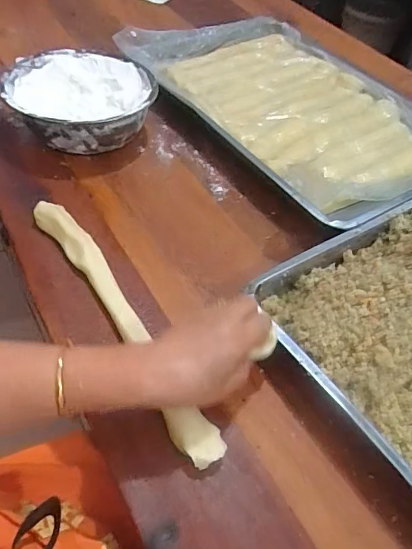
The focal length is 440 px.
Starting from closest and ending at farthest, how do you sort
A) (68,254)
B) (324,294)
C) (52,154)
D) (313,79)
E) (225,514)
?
1. (225,514)
2. (324,294)
3. (68,254)
4. (52,154)
5. (313,79)

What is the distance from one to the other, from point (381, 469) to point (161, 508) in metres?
0.200

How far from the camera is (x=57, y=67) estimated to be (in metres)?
0.754

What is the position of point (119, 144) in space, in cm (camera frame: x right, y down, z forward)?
(-13.3, -20.2, 69.7)

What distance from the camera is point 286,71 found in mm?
865

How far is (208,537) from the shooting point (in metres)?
0.358

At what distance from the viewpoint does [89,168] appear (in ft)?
2.242

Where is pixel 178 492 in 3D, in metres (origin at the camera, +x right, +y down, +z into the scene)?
(-0.024, 0.190, 0.381)

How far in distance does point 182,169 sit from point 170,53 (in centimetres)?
35.2

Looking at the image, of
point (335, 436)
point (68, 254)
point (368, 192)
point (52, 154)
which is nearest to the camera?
point (335, 436)

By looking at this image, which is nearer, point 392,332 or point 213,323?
point 213,323

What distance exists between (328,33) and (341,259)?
0.898 meters

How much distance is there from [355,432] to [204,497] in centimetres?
15.7

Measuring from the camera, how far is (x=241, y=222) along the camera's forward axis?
0.633 metres

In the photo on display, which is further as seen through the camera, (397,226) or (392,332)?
(397,226)

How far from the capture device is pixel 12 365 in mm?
343

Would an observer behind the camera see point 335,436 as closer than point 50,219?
Yes

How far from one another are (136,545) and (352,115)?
728mm

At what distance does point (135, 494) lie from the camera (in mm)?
379

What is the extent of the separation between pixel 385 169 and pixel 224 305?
414 mm

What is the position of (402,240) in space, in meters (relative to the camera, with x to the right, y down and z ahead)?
(0.246, -0.042, 0.540)

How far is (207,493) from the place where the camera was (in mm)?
382

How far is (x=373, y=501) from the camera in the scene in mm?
374
